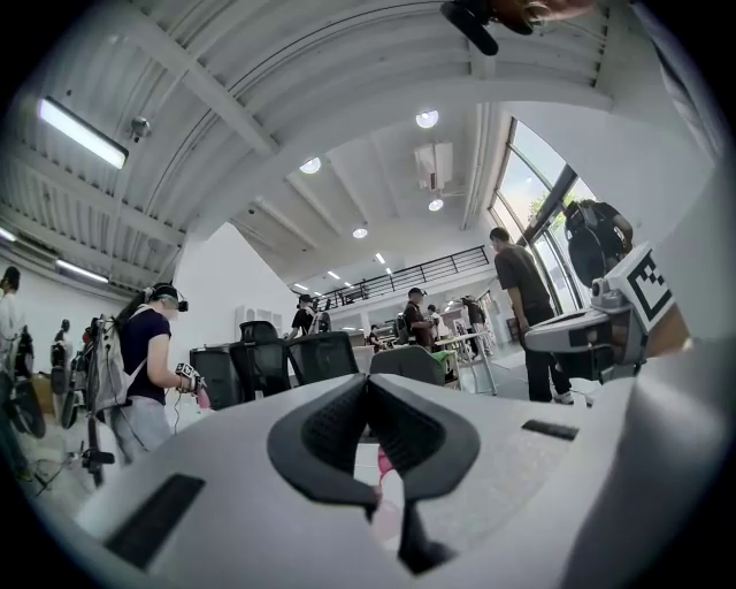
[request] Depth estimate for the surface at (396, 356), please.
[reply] 91.6 cm
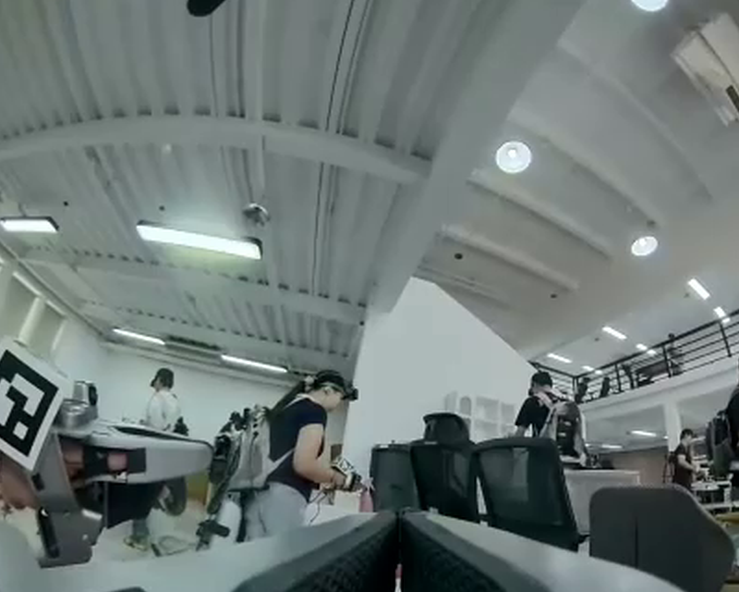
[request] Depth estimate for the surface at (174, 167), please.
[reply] 199.0 cm
